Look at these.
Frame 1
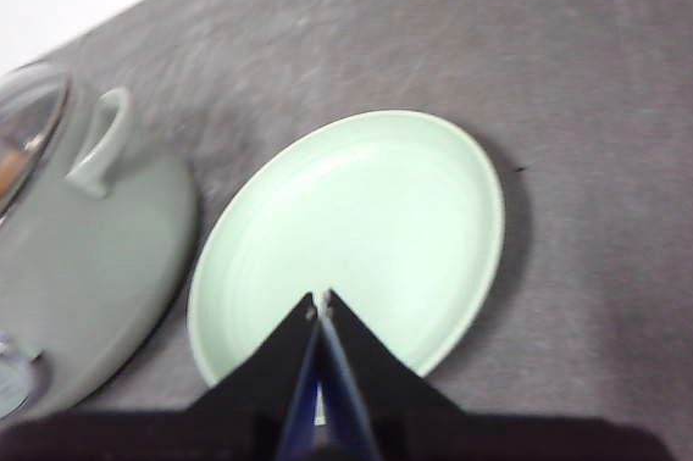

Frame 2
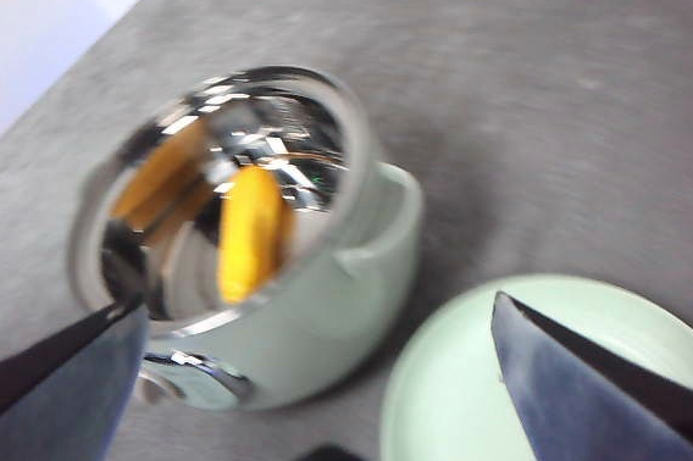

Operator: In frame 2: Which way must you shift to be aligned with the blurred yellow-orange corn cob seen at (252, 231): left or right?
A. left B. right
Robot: A.
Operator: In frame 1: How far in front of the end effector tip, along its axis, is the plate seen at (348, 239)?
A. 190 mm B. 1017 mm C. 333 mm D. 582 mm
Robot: A.
